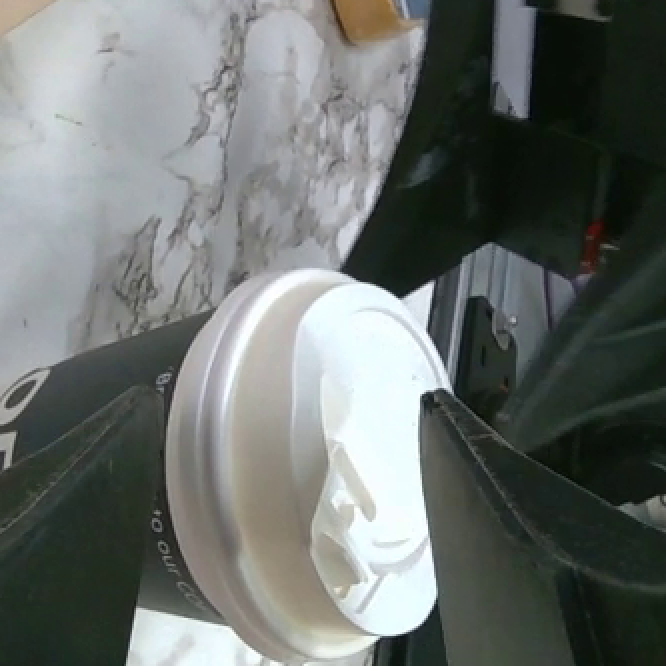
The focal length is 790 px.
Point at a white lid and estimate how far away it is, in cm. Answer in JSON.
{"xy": [291, 449], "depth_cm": 14.6}
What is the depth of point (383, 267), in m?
0.26
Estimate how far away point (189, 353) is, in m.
0.16
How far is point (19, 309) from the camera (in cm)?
24.3
